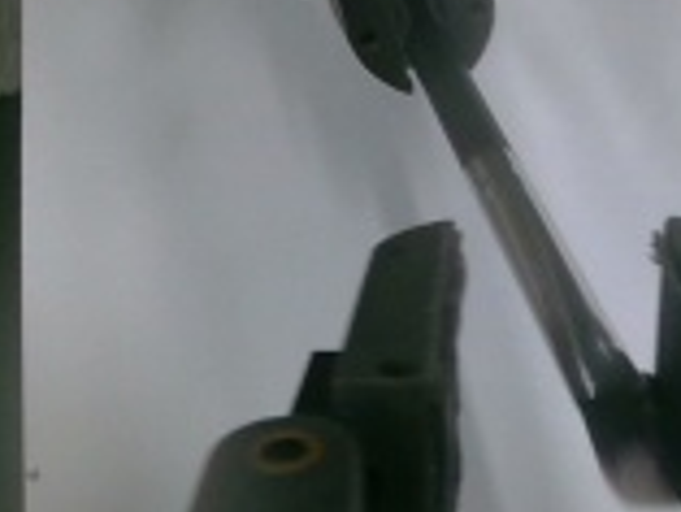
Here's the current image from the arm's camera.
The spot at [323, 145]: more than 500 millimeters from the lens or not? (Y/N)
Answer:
N.
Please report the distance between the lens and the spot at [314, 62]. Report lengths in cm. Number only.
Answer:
22.8
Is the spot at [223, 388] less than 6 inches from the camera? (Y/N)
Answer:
N.
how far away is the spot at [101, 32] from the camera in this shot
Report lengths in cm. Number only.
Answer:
24.6
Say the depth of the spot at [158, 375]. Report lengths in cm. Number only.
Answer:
21.1
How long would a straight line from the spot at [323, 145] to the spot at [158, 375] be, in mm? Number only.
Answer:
62
